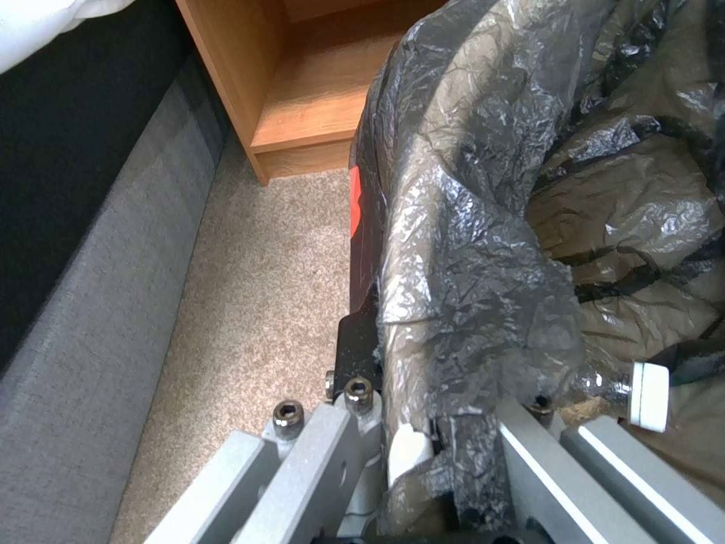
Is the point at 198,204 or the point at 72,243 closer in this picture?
the point at 72,243

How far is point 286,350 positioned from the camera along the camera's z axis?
0.509 m

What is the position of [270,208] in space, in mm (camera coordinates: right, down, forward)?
(-157, -86, 641)

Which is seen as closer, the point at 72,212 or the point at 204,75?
the point at 72,212

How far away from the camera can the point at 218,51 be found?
1.777 feet

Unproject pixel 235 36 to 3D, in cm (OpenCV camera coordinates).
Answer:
(-20.0, -28.3, 58.2)

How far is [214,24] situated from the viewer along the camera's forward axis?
0.530 meters

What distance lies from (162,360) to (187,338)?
0.041 meters

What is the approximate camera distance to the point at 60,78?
1.239ft

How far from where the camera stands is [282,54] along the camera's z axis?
72.4cm

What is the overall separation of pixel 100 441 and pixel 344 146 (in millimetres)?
453

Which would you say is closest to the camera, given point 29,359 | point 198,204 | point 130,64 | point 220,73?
point 29,359

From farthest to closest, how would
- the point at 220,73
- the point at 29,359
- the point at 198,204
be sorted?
1. the point at 198,204
2. the point at 220,73
3. the point at 29,359

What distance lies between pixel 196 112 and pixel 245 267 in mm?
248

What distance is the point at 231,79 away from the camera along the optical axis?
1.877ft

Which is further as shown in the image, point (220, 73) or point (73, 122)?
point (220, 73)

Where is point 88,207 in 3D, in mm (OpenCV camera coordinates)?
(-315, -58, 424)

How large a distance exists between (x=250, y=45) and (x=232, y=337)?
372mm

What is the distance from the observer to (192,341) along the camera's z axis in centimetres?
55.5

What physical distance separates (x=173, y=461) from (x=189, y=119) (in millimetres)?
423

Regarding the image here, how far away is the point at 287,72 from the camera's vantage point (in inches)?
27.35

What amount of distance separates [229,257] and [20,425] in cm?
31.0

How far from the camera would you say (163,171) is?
56.8 cm
